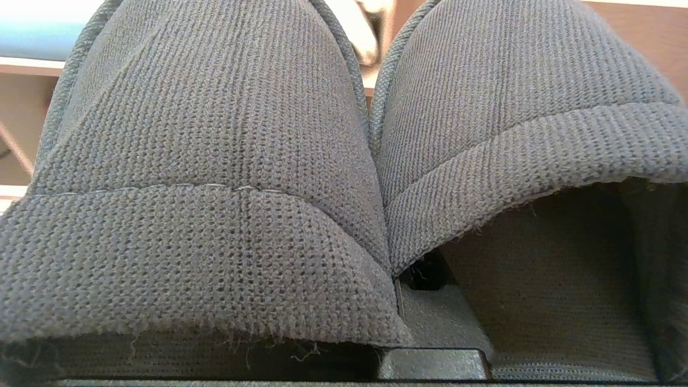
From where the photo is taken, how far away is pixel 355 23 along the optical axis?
1.937ft
